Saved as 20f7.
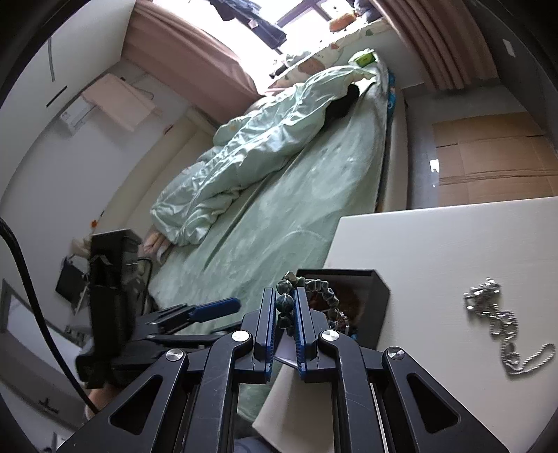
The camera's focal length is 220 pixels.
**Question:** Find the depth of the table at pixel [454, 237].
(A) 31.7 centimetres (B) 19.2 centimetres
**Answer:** B

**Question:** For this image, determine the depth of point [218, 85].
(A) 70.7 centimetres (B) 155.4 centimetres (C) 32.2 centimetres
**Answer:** B

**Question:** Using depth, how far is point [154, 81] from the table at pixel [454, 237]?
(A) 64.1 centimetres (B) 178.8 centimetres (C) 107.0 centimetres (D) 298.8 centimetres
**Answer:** D

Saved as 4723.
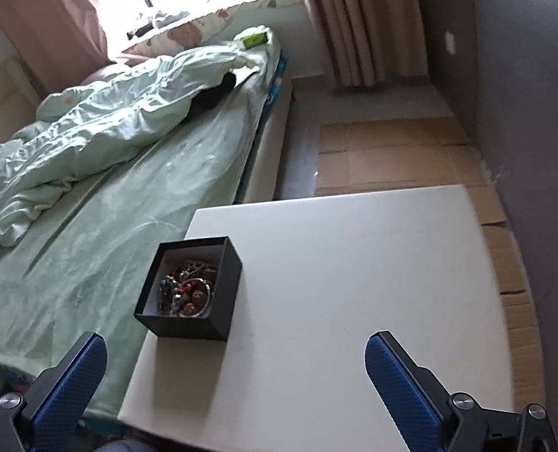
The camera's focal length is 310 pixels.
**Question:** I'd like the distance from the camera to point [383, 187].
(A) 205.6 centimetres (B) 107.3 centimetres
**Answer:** B

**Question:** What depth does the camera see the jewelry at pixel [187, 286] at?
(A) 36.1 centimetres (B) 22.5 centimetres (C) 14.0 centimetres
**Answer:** A

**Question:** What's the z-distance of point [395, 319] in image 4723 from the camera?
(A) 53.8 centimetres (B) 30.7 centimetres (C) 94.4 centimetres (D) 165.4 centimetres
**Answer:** B

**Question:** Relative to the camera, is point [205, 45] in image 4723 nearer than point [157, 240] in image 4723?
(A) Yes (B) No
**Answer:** B

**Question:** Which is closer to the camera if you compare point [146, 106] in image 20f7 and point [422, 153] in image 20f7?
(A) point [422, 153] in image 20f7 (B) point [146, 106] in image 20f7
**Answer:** A

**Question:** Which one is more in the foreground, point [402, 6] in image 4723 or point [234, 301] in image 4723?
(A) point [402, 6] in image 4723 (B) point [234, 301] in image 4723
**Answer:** B

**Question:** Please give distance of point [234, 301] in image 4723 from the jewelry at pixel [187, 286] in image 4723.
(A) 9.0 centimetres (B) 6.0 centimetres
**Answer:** B

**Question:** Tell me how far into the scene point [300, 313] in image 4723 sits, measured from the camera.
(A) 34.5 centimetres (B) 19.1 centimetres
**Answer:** A

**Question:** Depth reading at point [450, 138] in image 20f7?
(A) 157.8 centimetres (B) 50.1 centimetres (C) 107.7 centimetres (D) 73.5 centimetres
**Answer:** D

